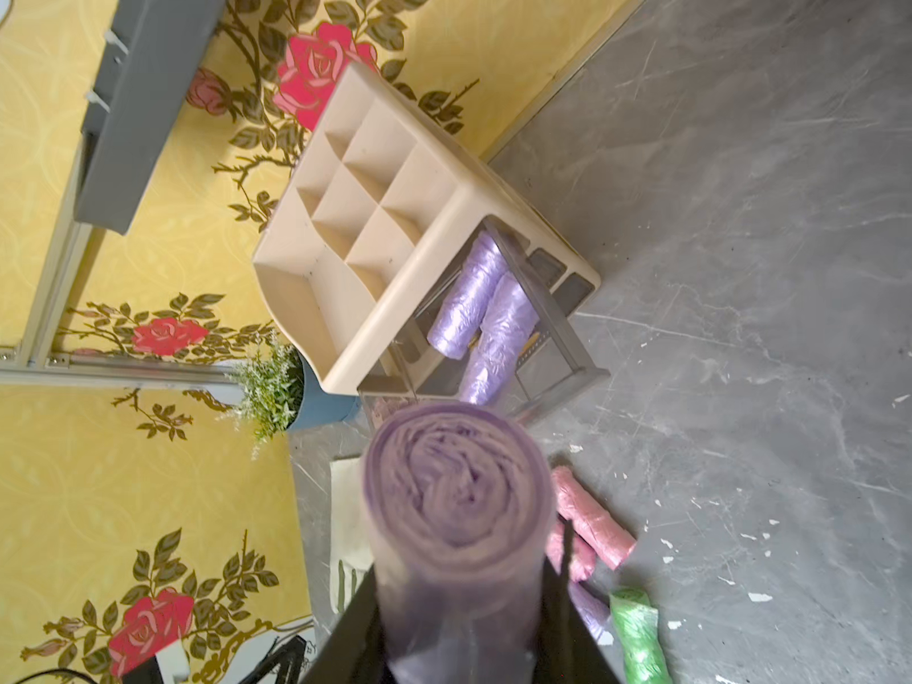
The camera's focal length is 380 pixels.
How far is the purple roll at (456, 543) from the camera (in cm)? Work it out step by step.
Physical span ≈ 2.9 cm
Opposite edges: (370, 543), (545, 543)
Span in the image = 545 − 370 = 175 px
Distance from the camera = focal length × physical span / span in the image = 380 × 2.9 / 175 = 6.3 cm
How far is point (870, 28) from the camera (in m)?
0.329
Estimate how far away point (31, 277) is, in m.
0.534
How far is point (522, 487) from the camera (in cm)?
6.8
